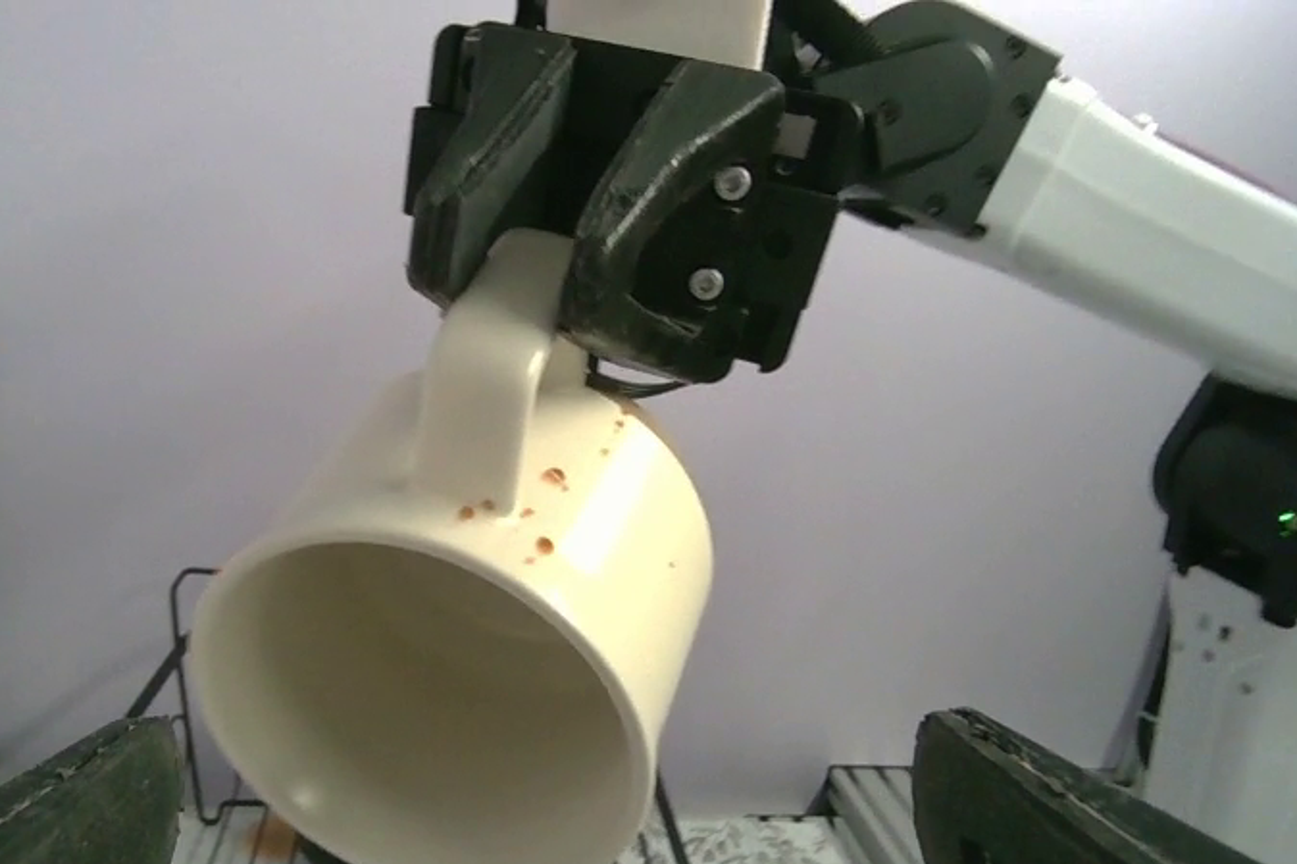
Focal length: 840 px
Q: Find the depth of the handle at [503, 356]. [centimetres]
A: 12.4 cm or so.
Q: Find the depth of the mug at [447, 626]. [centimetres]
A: 20.4 cm or so.
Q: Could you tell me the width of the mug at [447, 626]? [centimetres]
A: My estimate is 7.4 cm.
